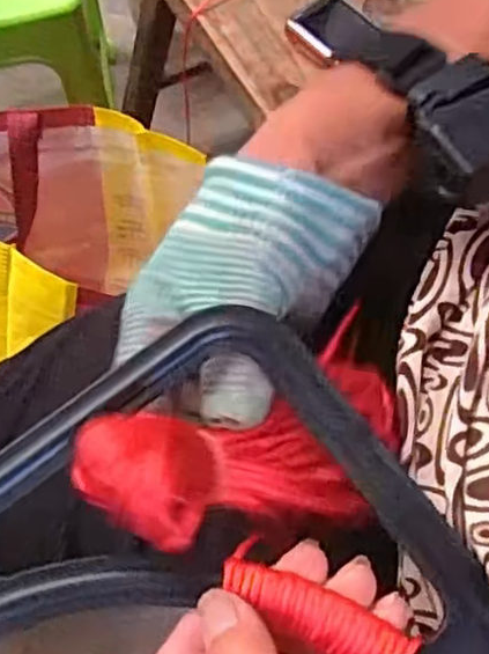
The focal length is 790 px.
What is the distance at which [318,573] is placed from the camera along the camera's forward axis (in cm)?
25.9

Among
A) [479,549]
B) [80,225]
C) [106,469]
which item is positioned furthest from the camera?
[80,225]

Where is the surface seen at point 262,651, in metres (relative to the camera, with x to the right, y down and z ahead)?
(0.005, 0.092, 0.226)

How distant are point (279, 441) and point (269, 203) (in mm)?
87

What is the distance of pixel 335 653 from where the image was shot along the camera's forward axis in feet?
0.831

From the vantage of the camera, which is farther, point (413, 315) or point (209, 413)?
point (413, 315)

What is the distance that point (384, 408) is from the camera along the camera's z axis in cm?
29.9

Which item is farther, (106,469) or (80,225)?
(80,225)

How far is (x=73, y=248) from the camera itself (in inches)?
30.46

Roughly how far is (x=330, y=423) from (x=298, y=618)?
0.063 meters

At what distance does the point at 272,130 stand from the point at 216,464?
14.4cm

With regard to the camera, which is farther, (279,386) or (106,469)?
(279,386)

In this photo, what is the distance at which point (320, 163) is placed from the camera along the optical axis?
0.323 metres

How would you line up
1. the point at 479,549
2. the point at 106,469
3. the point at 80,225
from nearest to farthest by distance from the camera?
the point at 106,469 < the point at 479,549 < the point at 80,225

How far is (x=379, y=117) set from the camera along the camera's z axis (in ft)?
1.064

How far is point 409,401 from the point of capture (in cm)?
30.4

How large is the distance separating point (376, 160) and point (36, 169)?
0.430m

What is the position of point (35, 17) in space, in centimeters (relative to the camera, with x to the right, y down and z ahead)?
(-18.8, -27.8, 68.8)

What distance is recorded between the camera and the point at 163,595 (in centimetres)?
25.1

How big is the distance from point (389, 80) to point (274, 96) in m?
0.314

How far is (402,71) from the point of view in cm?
32.1

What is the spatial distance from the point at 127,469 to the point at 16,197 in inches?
20.55

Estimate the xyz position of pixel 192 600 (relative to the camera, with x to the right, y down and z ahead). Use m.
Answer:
(-0.017, 0.087, 0.251)
